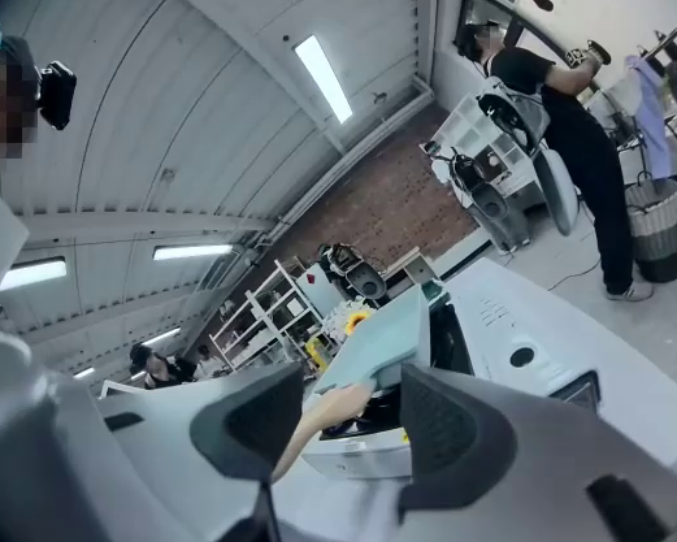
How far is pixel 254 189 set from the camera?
276.5 cm

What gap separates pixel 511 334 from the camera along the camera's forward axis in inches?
6.17

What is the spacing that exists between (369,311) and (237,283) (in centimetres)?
440.3

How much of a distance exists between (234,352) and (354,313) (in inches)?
175.22

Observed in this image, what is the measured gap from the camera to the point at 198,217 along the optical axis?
2.339 meters

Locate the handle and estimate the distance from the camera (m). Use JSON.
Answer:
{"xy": [326, 411], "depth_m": 0.150}

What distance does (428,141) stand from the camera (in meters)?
2.787

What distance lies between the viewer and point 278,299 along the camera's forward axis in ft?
11.593

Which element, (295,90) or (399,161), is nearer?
(295,90)

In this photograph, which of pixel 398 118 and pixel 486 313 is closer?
pixel 486 313

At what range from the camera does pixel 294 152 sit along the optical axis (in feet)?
8.654

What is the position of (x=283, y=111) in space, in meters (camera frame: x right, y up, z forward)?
(-0.650, 1.832, 1.863)

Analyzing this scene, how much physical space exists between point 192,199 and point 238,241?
5.109ft

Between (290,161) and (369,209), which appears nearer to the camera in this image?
(290,161)

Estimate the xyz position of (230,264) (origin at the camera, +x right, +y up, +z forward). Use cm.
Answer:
(-214.1, 12.7, 365.8)

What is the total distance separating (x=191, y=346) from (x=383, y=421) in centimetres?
634.2

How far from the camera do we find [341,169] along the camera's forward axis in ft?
10.143

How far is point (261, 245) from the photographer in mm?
3764
